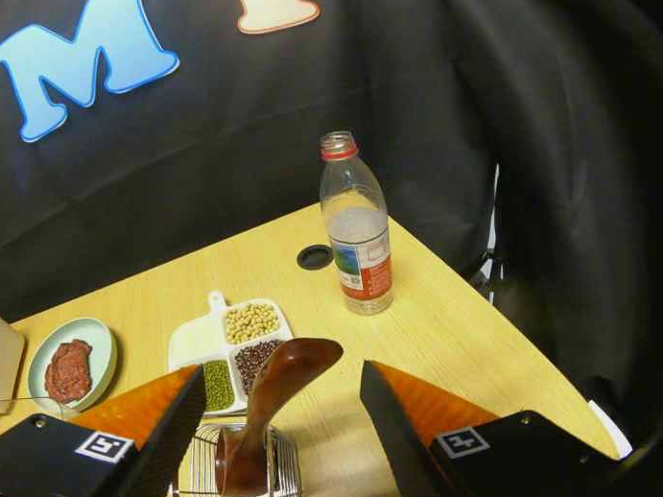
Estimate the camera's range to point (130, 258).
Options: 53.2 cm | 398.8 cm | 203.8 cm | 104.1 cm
53.2 cm
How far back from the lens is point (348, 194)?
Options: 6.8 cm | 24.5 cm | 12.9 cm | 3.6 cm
24.5 cm
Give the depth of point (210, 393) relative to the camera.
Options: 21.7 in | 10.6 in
10.6 in
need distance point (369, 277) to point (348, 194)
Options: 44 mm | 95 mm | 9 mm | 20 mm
95 mm
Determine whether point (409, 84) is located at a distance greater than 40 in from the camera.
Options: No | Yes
No
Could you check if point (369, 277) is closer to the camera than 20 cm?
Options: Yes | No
No
